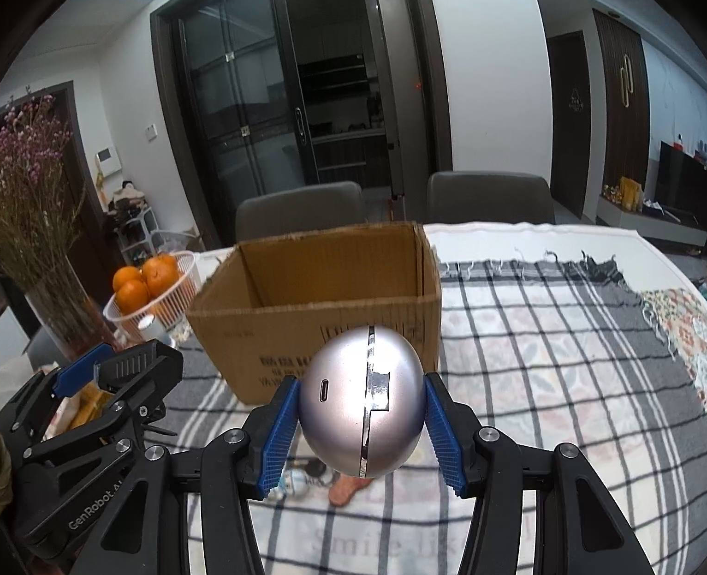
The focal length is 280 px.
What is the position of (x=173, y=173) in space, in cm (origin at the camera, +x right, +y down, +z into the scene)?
(-111.9, -72.9, 141.5)

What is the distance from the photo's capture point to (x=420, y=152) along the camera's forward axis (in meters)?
1.477

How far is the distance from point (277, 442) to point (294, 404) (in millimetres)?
23

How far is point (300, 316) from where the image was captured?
0.213 meters

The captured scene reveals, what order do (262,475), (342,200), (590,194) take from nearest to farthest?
(262,475) → (342,200) → (590,194)

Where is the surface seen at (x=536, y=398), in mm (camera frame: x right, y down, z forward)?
(208, 123, 256)

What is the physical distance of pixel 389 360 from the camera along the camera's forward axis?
101 mm

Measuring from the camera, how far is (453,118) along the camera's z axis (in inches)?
45.21

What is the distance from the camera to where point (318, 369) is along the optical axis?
0.339ft

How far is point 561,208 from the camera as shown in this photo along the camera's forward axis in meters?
2.448

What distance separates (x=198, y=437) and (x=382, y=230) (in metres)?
0.339

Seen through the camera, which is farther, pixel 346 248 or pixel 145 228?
pixel 145 228

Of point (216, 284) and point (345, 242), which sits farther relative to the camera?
point (345, 242)

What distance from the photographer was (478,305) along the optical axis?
0.401m

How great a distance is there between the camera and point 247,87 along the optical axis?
120.9 centimetres

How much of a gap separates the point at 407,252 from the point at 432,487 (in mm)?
256

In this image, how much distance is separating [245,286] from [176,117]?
164.7 centimetres

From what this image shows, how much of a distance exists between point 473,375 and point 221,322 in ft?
0.908

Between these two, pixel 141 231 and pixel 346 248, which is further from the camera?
pixel 141 231

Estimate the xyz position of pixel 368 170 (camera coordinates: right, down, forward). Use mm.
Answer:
(176, -1403, 3204)

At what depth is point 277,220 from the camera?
0.725m

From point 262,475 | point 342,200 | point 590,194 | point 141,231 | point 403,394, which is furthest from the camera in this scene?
point 590,194

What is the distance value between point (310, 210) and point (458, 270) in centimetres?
40.5
